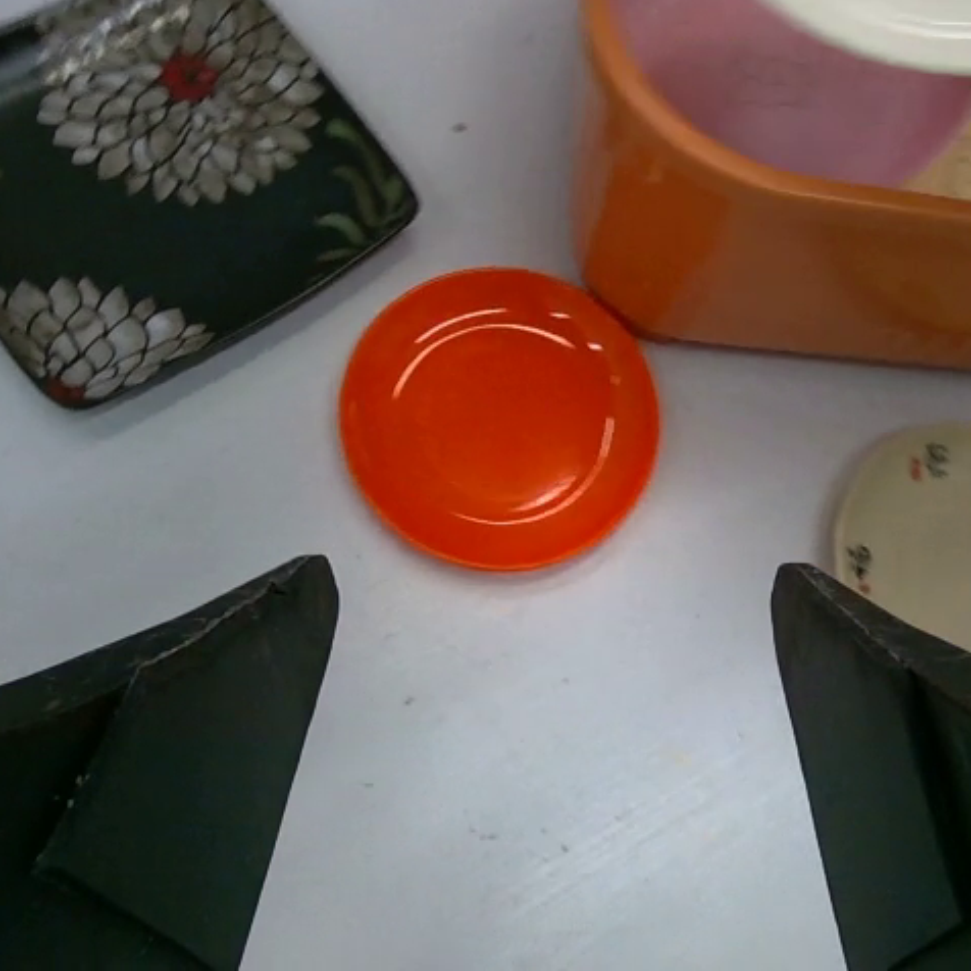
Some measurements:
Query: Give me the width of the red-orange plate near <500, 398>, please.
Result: 14.9 centimetres
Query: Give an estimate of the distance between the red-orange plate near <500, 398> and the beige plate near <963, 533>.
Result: 24.9 centimetres
